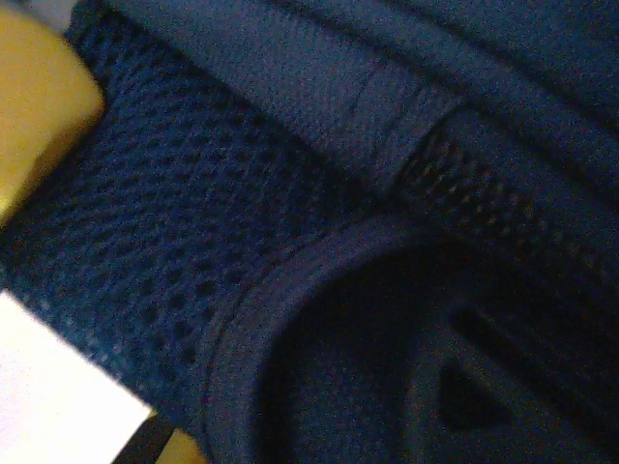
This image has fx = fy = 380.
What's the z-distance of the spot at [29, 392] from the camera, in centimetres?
About 22.2 cm.
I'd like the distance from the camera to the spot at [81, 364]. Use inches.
About 7.9 in.
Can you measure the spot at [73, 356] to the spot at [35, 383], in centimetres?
The distance is about 4.1 cm.
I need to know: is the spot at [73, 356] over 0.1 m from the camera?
Yes
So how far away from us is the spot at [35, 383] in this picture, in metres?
Approximately 0.219 m.
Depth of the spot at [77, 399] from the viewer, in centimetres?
Around 20.2 cm.
